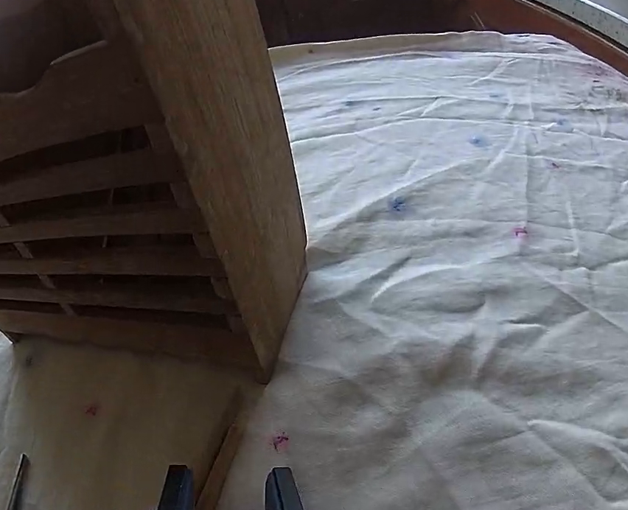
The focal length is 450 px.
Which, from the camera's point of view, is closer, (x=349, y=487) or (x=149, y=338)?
(x=349, y=487)

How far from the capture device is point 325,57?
378 mm

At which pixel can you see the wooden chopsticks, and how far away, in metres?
(215,472), 0.124 metres

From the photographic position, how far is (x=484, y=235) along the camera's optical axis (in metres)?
0.188

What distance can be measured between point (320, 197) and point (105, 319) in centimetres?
11.8

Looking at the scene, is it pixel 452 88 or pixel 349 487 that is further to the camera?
pixel 452 88

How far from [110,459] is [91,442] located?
1.2cm

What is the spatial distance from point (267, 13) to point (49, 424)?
3.564ft

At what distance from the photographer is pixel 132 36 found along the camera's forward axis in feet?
0.244

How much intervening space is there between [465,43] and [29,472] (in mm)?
452

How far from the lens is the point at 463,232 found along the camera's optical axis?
0.626ft

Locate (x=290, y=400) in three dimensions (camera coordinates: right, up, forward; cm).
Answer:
(-0.7, -4.7, 14.1)

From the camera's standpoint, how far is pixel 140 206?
0.349 ft

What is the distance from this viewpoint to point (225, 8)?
0.342 ft

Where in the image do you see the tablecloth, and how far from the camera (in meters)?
(548,240), 0.182 meters

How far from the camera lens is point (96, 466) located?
12.9 cm

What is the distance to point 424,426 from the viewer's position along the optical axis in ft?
0.422

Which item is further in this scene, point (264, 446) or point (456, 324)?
point (456, 324)

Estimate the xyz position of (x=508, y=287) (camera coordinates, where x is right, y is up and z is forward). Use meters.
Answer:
(0.076, -0.009, 0.165)
